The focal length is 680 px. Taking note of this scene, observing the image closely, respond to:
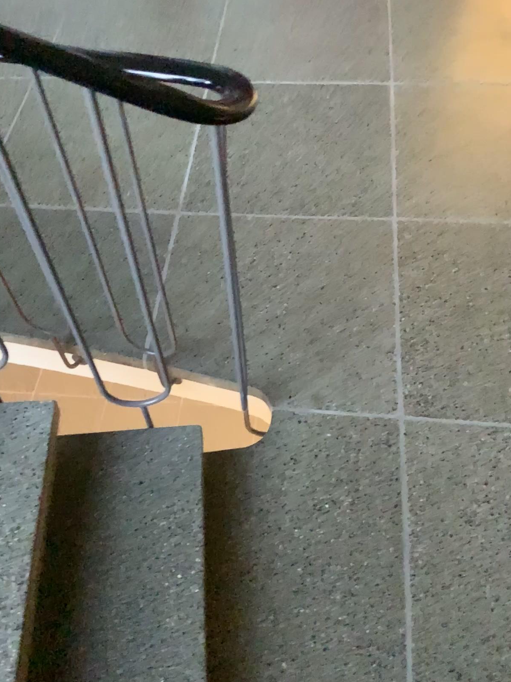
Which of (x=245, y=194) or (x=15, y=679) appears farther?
(x=245, y=194)

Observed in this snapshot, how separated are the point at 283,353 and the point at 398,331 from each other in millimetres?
319

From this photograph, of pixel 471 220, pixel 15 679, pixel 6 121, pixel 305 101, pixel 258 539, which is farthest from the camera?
pixel 305 101

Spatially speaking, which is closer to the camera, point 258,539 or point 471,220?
point 258,539

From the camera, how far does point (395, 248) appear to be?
201 cm

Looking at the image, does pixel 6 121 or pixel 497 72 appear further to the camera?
pixel 497 72

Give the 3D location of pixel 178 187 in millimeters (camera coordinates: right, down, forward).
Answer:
(-251, -498, 2186)

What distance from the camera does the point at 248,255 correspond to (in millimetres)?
2021

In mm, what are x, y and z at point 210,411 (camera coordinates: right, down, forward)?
(-104, 162, 1559)

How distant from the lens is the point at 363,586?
1446mm

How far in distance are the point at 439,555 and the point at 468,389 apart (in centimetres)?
44

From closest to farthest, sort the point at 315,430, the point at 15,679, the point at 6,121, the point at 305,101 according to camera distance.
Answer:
the point at 15,679 → the point at 315,430 → the point at 6,121 → the point at 305,101

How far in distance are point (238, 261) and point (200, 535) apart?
88 centimetres

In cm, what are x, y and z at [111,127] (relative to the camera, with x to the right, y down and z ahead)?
(-40, -59, 185)

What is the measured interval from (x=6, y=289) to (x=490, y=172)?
1.53m

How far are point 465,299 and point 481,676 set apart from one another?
3.12 feet

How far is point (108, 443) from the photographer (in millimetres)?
1521

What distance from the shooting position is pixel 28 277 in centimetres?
179

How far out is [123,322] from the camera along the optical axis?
1.75m

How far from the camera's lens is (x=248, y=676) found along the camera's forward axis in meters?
1.36

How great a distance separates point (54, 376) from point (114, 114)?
0.75 meters

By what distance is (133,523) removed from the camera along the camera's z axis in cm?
141

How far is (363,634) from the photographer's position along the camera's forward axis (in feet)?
4.57
